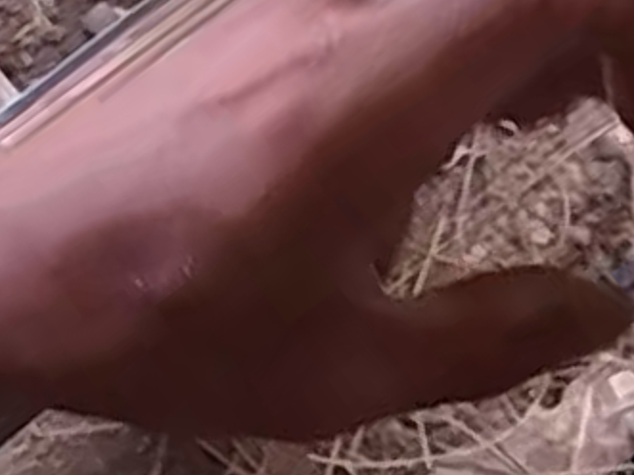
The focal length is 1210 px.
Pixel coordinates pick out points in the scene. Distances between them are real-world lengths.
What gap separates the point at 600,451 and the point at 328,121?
129.4 cm

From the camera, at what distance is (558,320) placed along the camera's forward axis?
8.57 inches

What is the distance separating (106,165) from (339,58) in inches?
1.70

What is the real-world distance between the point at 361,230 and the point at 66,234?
1.91 inches

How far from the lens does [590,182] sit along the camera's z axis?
1560 millimetres

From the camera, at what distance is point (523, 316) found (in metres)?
0.21

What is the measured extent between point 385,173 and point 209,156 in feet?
0.09

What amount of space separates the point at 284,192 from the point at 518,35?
4.1 centimetres

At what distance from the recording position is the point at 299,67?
185mm

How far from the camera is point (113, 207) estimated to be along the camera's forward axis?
0.640 feet

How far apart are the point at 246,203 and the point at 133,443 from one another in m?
1.23

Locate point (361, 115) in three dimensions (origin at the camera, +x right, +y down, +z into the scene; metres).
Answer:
(0.006, -0.018, 0.182)

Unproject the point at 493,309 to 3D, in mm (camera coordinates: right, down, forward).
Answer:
(29, 12, 214)

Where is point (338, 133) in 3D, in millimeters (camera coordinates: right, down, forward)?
(3, -15, 182)

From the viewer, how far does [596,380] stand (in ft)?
4.75

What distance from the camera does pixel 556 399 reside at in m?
1.44

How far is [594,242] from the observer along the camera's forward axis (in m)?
1.54

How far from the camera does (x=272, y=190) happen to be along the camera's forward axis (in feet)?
0.60
